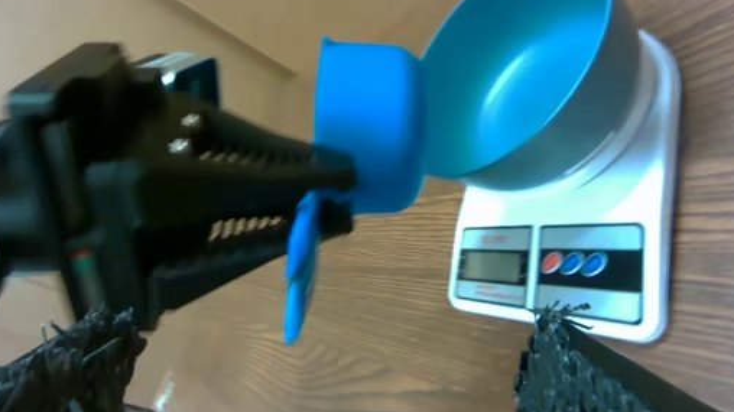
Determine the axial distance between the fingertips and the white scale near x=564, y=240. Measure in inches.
7.1 in in the pointing direction.
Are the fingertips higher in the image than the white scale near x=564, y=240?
No.
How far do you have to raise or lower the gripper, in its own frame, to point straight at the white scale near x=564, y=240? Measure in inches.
Move 3.7 in down.
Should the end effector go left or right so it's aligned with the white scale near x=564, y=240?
right
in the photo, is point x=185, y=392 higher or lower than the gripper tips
In the photo, point x=185, y=392 appears lower than the gripper tips.
